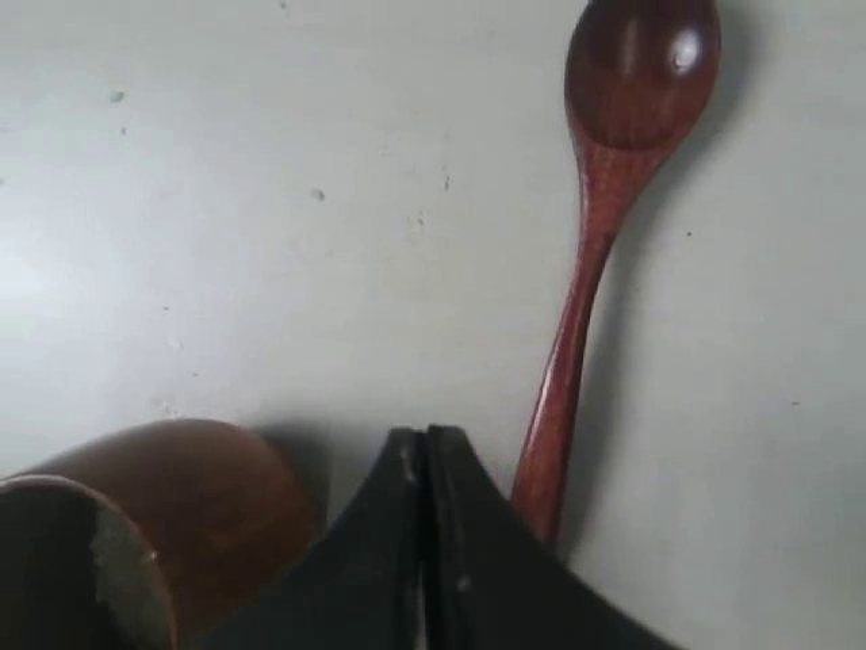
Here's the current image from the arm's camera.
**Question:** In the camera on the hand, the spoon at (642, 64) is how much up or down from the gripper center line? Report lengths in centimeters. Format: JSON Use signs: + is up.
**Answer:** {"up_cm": 6.8}

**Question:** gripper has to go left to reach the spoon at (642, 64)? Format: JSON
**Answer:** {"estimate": false}

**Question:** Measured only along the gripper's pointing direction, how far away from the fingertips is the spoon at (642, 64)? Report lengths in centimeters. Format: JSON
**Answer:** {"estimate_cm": 8.9}

